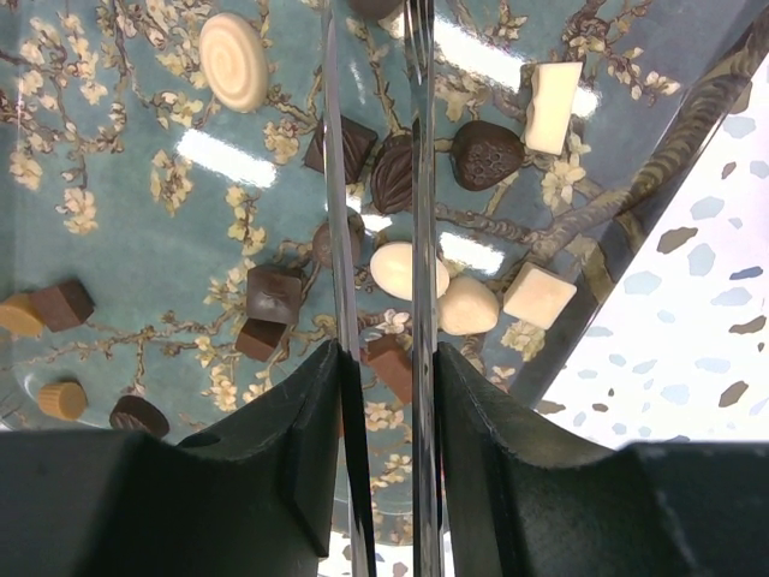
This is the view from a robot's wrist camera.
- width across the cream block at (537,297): 3cm
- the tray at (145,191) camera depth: 23cm
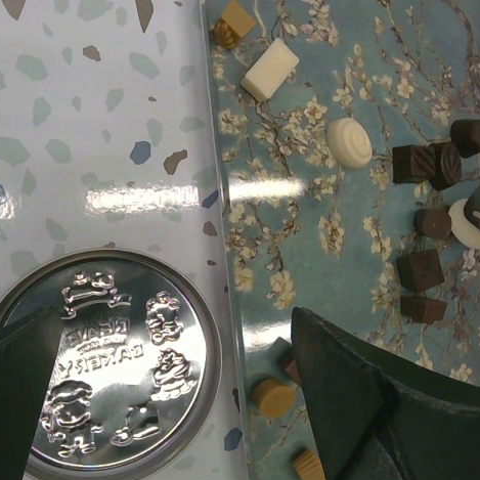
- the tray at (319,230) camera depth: 28cm
